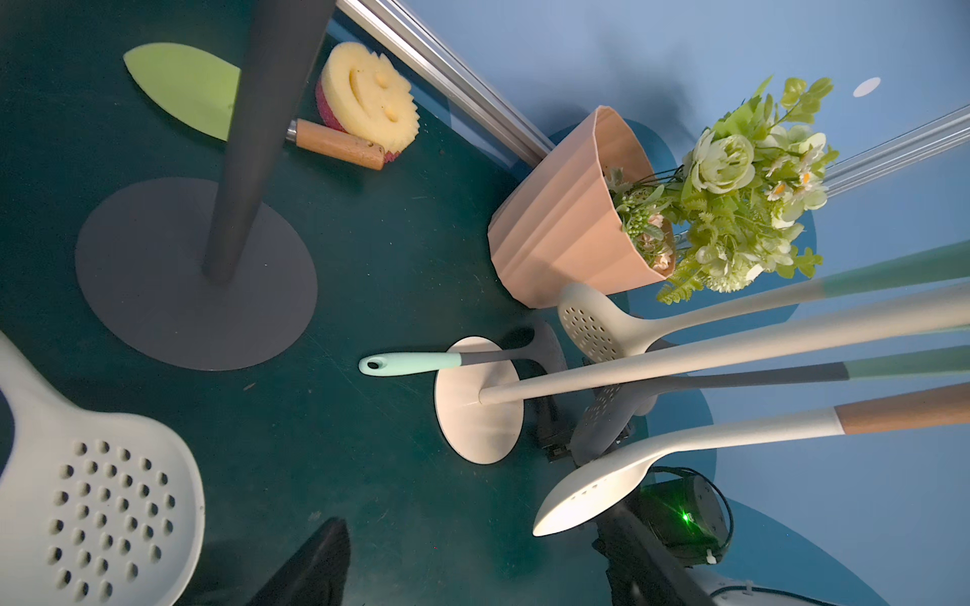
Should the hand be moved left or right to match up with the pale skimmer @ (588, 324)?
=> right
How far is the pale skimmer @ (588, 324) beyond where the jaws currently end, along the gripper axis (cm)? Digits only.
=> 21.7
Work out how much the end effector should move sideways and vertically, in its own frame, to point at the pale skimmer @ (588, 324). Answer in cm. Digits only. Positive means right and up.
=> (10.1, -4.9)
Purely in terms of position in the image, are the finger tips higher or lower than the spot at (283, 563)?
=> higher
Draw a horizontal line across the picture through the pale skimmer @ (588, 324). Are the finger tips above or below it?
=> below
